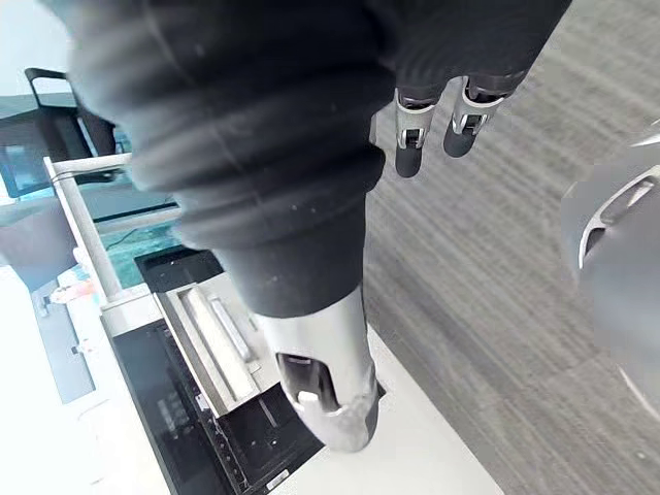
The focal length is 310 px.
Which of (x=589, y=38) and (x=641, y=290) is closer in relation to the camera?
(x=641, y=290)

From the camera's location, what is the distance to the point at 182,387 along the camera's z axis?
2.944 ft

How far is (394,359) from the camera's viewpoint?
1086 millimetres

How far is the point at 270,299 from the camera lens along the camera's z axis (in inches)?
2.59

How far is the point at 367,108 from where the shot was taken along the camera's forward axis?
0.06 meters

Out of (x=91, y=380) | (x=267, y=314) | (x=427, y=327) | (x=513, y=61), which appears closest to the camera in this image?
(x=267, y=314)

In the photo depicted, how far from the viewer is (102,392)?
3.274 ft

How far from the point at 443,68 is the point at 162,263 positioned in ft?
2.54

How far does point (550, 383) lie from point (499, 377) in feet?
0.38

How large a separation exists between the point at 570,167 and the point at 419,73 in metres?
0.62

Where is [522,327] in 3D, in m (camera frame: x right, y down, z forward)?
(0.449, 0.149, 0.698)

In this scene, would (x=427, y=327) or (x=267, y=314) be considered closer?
(x=267, y=314)

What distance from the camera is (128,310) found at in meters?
0.99

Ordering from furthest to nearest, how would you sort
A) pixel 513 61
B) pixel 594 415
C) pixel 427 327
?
pixel 427 327 > pixel 594 415 > pixel 513 61

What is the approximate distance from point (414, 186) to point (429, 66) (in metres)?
0.75

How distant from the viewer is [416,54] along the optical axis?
75 millimetres

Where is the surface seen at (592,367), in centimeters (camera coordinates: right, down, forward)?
(53.5, 21.2, 61.2)

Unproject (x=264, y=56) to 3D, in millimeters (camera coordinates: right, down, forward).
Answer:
(-8, -30, 45)

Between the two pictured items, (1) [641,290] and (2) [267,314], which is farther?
(1) [641,290]

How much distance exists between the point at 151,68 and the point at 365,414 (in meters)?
0.09

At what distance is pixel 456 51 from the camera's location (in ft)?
0.26

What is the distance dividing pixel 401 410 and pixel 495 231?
2.368ft

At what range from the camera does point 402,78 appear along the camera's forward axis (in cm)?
8.5
